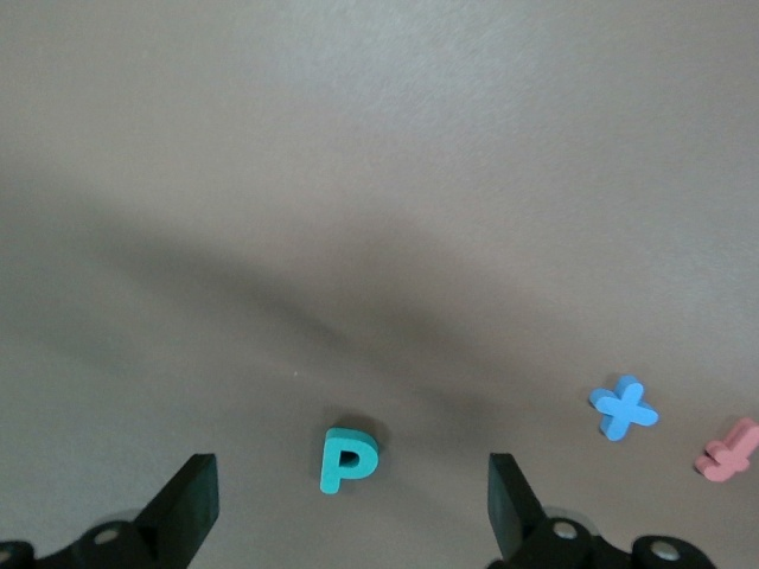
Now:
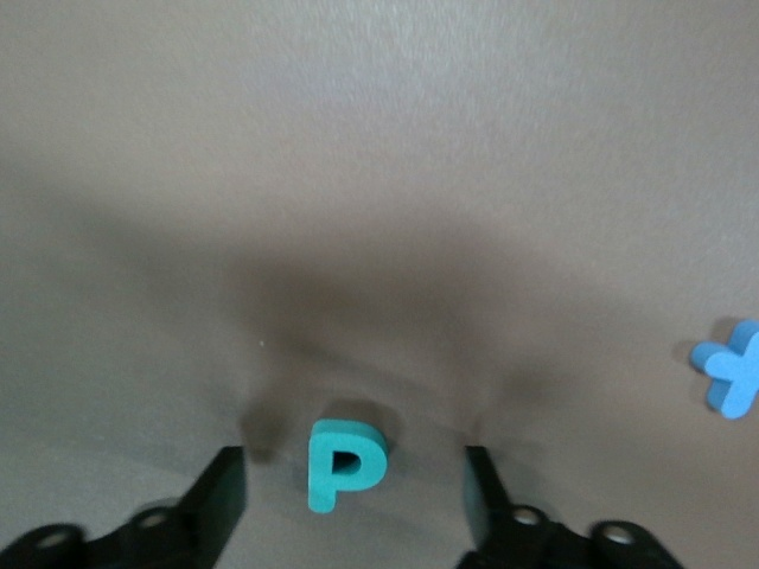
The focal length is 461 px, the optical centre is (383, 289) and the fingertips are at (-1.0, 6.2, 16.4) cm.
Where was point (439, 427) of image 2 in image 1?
[416, 437]
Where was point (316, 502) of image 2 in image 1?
[325, 485]
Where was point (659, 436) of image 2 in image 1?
[567, 450]
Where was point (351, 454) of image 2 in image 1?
[353, 453]
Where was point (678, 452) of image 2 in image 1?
[580, 461]
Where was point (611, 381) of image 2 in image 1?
[537, 408]
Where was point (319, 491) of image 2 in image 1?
[328, 478]
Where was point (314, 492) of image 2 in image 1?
[325, 479]
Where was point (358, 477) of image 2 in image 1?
[357, 469]
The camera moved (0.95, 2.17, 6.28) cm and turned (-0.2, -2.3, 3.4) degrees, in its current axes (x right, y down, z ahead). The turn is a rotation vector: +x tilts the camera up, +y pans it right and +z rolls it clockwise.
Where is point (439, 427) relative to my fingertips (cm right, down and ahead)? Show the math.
Same point in image 1: (416, 437)
Lens distortion: small
Corrected for the turn = (416, 437) rotated by (0.2, 2.3, -3.4) degrees = (443, 433)
Parallax in y = 433 - 427 = 6 px, too small to triangulate
Depth: about 15.0 cm
Right of the camera = (x - centre x) * depth / focal length = (439 - 383) * 15.0 / 461 = 1.8 cm
Down from the camera = (y - centre y) * depth / focal length = (427 - 289) * 15.0 / 461 = 4.5 cm
Offset = (right, down, depth) - fingertips = (1.8, 4.5, 15.0) - (-1.0, 6.2, 16.4) = (2.8, -1.7, -1.4) cm
Is that point where the fingertips would close? maybe
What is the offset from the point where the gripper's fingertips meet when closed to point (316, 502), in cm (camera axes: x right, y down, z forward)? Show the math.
Same point in image 1: (325, 485)
Lens distortion: small
Corrected for the turn = (325, 485) rotated by (0.2, 2.3, -3.4) degrees = (355, 485)
Parallax in x = 355 - 316 = 39 px
Pixels from centre = 355 - 383 = -28 px
Depth = (focal length * move right - pixels from centre * move ahead) / parallax = (461 * 0.95 - (-28) * 6.28) / 39 = (437.95 - (-175.84)) / 39 = 613.79 / 39 = 15.7 cm
Right of the camera = (x - centre x) * depth / focal length = (316 - 383) * 15.7 / 461 = -2.3 cm
Down from the camera = (y - centre y) * depth / focal length = (502 - 289) * 15.7 / 461 = 7.3 cm
Offset = (right, down, depth) - fingertips = (-2.3, 7.3, 15.7) - (-1.0, 6.2, 16.4) = (-1.3, 1.1, -0.7) cm
Is that point where the fingertips would close? yes
